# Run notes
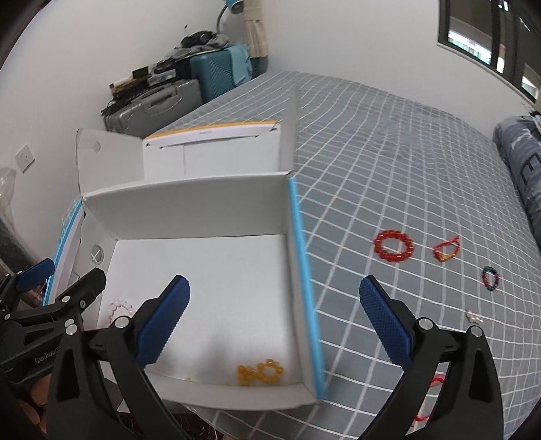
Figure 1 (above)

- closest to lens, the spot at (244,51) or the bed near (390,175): The bed near (390,175).
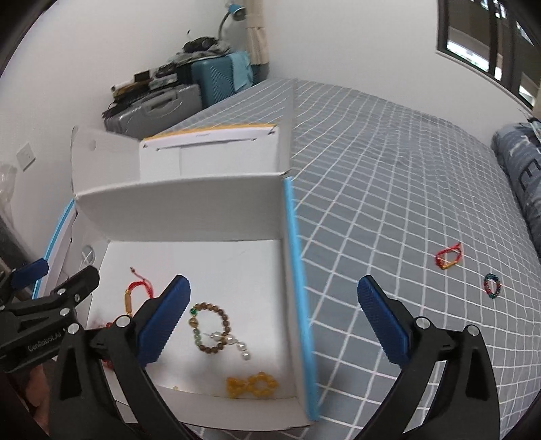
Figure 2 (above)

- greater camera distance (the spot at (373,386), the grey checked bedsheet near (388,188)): The grey checked bedsheet near (388,188).
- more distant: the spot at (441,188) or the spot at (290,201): The spot at (441,188).
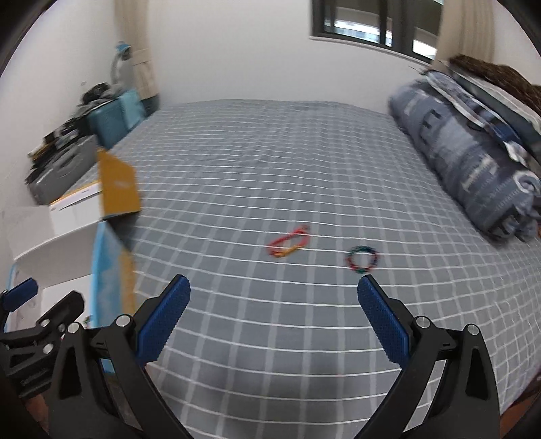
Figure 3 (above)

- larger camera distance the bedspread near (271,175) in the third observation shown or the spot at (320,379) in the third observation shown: The bedspread near (271,175) in the third observation shown.
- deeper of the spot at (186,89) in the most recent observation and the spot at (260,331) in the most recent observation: The spot at (186,89) in the most recent observation.
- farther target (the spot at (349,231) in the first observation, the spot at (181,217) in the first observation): The spot at (349,231) in the first observation.
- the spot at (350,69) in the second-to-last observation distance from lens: 856 mm.
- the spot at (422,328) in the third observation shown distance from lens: 57 mm.
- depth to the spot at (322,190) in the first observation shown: 415 mm.
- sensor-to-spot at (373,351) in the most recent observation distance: 236 mm.
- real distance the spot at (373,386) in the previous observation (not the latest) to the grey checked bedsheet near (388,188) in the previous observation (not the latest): 404 mm.
